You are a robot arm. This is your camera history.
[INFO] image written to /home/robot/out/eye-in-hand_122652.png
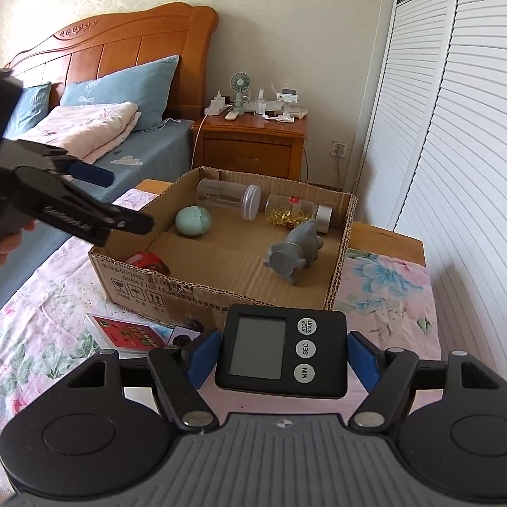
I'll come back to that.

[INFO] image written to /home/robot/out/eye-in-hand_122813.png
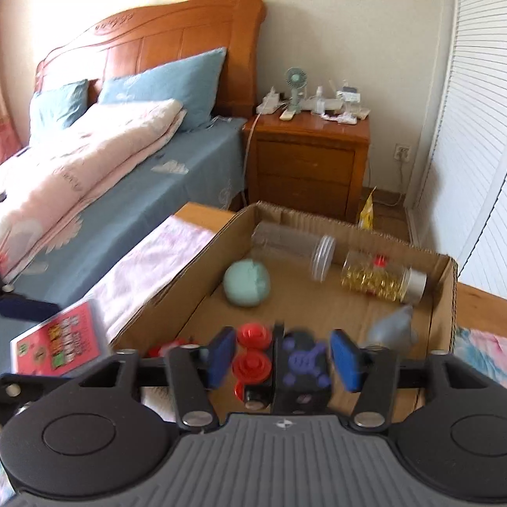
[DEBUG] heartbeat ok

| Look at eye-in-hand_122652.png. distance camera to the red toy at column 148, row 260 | 0.31 metres |
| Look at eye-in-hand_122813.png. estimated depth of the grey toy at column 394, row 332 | 0.23 metres |
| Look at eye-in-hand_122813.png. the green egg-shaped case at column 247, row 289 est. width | 0.05 metres |
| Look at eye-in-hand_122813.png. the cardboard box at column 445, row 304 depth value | 0.26 metres |
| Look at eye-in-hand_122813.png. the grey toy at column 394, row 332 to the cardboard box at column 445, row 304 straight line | 0.08 metres |
